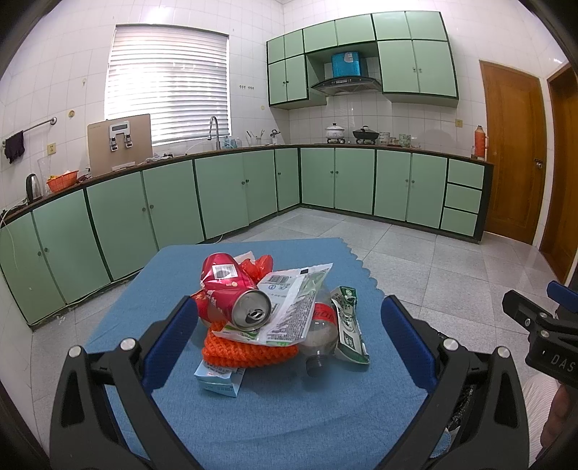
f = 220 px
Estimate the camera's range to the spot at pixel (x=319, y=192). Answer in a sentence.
The spot at pixel (x=319, y=192) lies at roughly 257.6 cm from the camera.
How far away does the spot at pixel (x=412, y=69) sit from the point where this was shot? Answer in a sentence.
Looking through the camera, the spot at pixel (x=412, y=69) is about 146.9 cm away.
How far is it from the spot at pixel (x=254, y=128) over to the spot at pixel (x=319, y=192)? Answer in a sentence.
The spot at pixel (x=254, y=128) and the spot at pixel (x=319, y=192) sit about 118.0 cm from each other.
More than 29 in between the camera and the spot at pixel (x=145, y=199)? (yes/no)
yes
